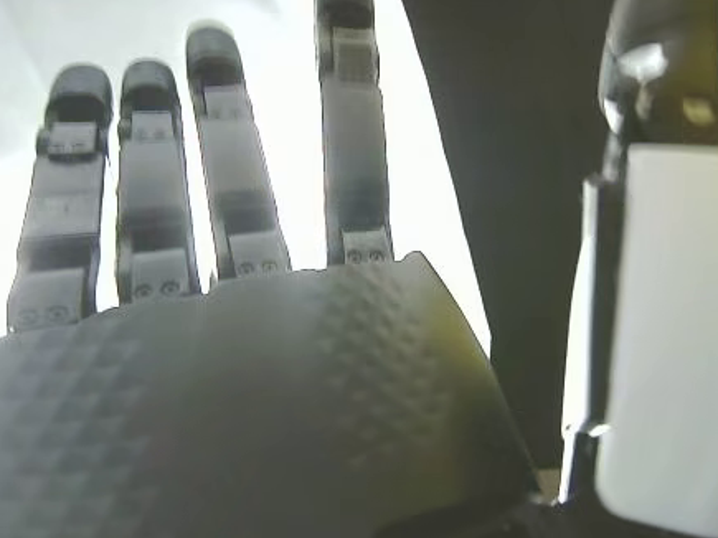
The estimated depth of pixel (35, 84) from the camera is 31.4 centimeters.
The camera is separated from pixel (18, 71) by 30.7 centimeters.
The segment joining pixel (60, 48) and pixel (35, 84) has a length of 2.8 centimeters.
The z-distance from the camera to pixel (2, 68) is 30.0 centimeters.
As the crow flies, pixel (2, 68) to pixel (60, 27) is 4.5 centimeters.
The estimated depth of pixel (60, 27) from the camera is 31.9 centimeters.
